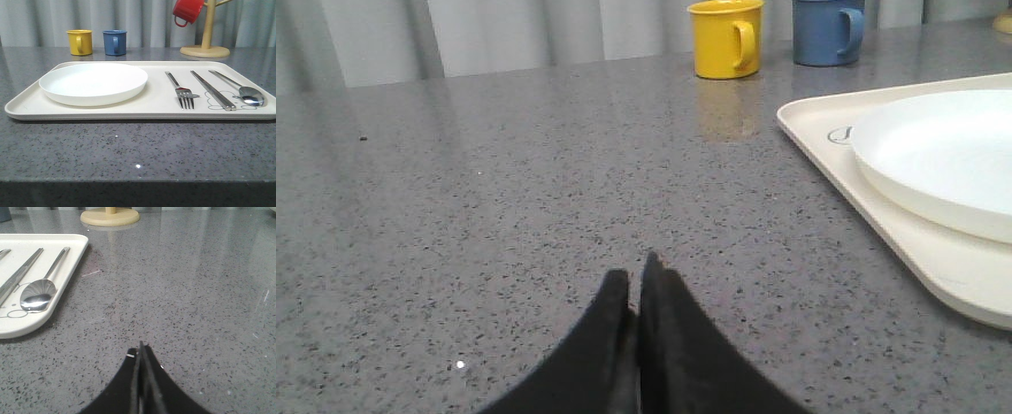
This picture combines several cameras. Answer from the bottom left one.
The surface at 69,337 — depth?
[1] 4.9 centimeters
[2] 19.4 centimeters
[3] 9.7 centimeters
Answer: [2]
The spoon at 38,293 — depth?
[1] 23.7 centimeters
[2] 52.0 centimeters
[3] 114.4 centimeters
Answer: [1]
The surface at 63,285 — depth?
[1] 36.7 centimeters
[2] 16.3 centimeters
[3] 24.4 centimeters
Answer: [3]
The surface at 185,376 — depth?
[1] 10.4 centimeters
[2] 16.0 centimeters
Answer: [2]
The surface at 101,214 — depth?
[1] 94.1 centimeters
[2] 52.4 centimeters
[3] 169.0 centimeters
Answer: [2]
The surface at 120,247 — depth?
[1] 37.9 centimeters
[2] 163.6 centimeters
[3] 78.7 centimeters
Answer: [1]
The spoon at 38,293 is how far from the surface at 172,287?
[1] 15.6 centimeters
[2] 26.5 centimeters
Answer: [1]
